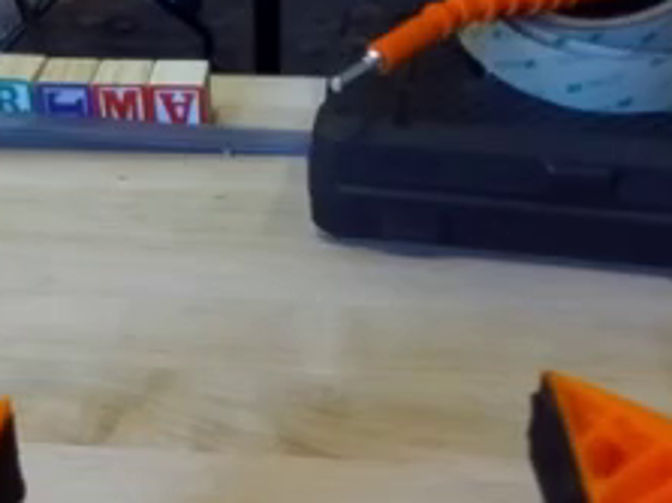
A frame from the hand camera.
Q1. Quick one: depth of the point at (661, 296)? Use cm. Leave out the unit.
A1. 49.0

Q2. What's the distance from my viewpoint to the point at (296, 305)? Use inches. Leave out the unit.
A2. 18.6

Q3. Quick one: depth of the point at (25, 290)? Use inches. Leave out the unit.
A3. 18.7

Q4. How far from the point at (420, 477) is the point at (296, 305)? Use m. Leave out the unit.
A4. 0.110

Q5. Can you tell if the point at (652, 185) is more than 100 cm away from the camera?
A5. no

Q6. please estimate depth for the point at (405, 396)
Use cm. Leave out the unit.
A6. 42.8

